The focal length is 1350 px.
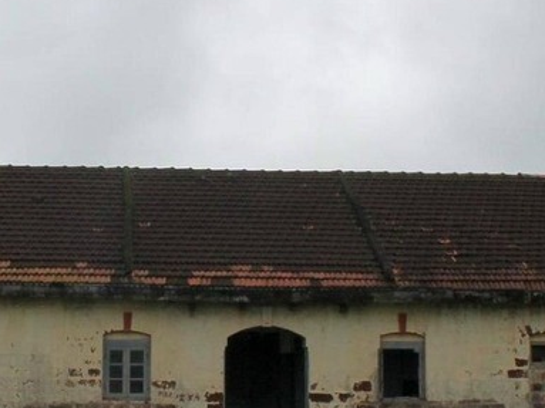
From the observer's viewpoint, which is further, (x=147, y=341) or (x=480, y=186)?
(x=480, y=186)

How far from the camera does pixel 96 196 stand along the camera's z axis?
20.5 m

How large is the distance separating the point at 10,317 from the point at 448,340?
20.2 ft

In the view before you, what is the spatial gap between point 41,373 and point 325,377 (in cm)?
393

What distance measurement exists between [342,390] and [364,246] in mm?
2275

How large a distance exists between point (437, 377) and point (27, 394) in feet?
18.8

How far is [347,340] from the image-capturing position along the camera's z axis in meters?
19.1

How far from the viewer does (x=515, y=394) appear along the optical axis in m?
19.4

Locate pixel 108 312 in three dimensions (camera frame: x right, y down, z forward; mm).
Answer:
(-2269, 1504, 18626)

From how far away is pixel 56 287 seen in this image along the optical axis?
60.1 feet

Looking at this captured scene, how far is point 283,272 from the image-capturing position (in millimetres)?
19167

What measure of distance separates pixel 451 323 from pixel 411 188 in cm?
316

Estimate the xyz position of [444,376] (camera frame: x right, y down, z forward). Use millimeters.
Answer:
(2405, 2416, 19246)

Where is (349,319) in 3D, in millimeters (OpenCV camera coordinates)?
(1075, 1623, 19180)

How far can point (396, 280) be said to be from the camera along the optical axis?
19.2m

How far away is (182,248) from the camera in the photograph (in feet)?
63.8

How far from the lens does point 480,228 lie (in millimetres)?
20917

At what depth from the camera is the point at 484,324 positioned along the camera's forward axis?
19.5 metres

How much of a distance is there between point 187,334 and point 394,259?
129 inches

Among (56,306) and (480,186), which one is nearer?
(56,306)
